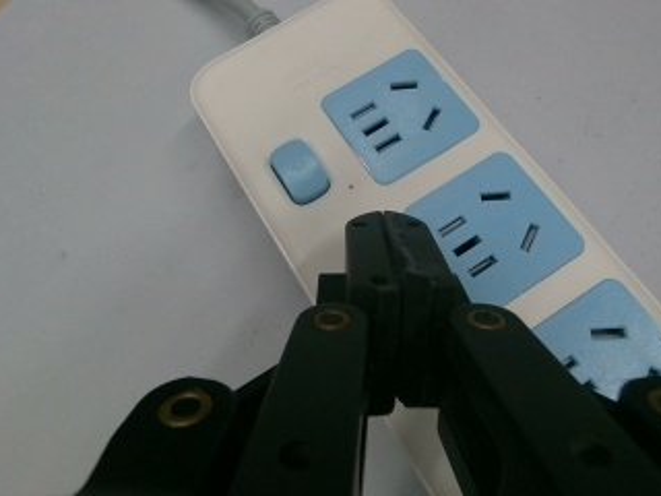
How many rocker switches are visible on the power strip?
One switch
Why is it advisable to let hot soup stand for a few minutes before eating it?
Letting it stand allows it to cool, which helps to avoid burning the mouth.
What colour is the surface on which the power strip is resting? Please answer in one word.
Grey
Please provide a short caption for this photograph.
Robotic gripper above a power strip
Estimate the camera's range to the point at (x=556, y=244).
4.4 inches.
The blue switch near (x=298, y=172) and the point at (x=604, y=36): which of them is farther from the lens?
The point at (x=604, y=36).
